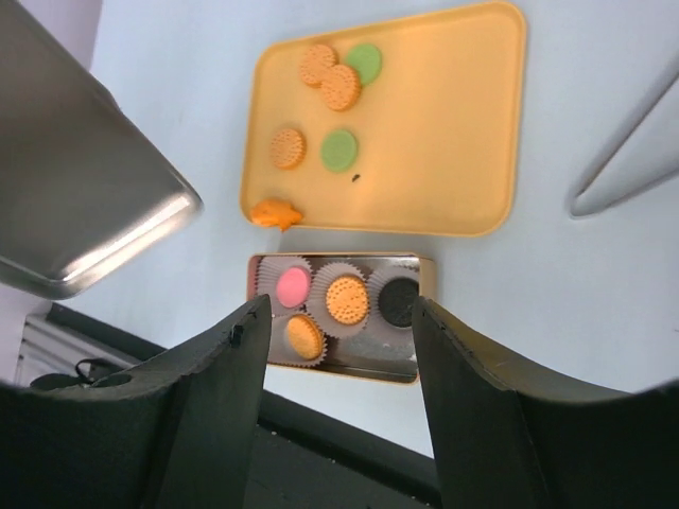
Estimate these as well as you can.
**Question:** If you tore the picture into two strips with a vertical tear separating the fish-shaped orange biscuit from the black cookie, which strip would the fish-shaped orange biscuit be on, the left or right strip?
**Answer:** left

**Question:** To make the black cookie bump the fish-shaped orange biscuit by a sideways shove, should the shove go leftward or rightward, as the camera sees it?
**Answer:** leftward

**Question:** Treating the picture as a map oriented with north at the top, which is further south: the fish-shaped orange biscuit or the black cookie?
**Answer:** the black cookie

